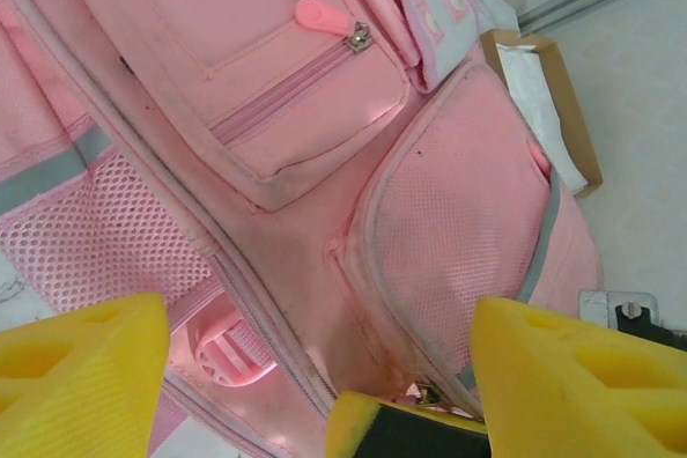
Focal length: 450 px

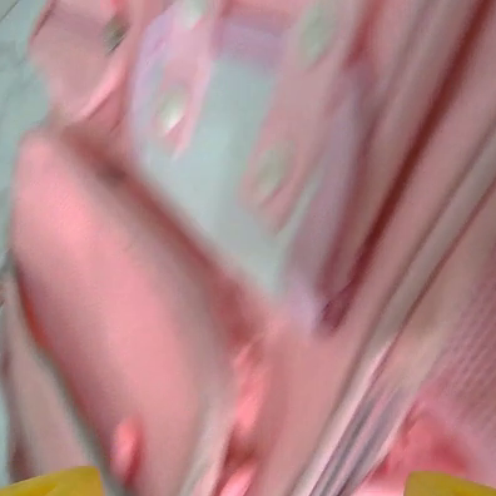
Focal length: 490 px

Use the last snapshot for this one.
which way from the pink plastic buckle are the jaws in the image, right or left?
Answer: left
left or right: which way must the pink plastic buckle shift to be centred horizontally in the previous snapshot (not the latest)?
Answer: right
